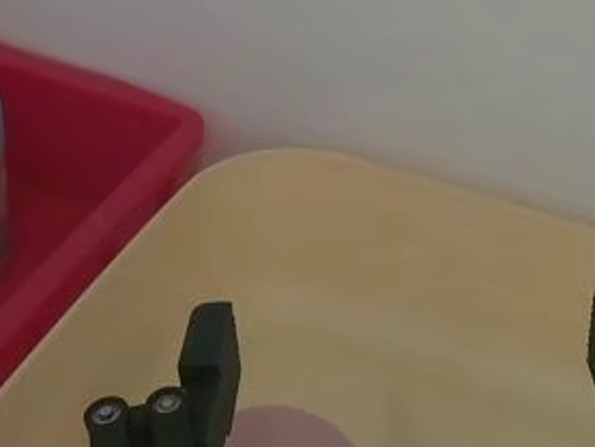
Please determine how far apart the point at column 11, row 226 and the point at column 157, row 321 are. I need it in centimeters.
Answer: 11.2 cm
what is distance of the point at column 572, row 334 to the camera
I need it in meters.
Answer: 0.348 m
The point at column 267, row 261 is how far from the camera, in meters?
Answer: 0.368 m
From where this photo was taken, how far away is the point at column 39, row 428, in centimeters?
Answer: 26.0 cm
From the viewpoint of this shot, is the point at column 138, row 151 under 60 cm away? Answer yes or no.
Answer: Yes
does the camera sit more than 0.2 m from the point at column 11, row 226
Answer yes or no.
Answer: Yes
